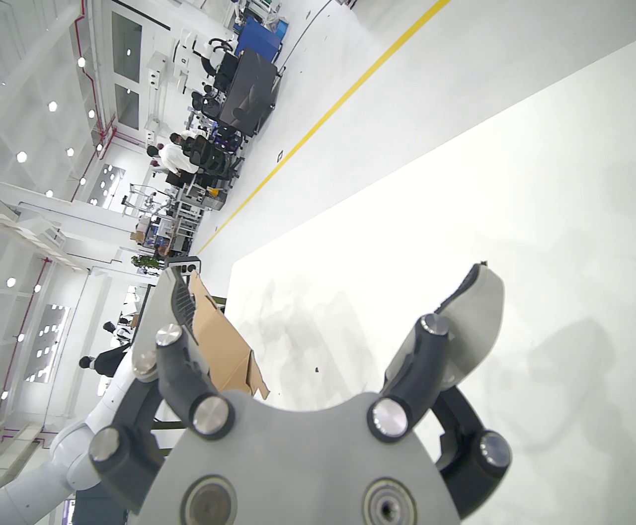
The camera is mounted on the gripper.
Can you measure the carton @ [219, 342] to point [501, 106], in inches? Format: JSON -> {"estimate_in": 46.0}
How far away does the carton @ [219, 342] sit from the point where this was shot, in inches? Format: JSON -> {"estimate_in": 12.3}
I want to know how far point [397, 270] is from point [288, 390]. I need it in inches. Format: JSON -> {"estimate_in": 11.9}
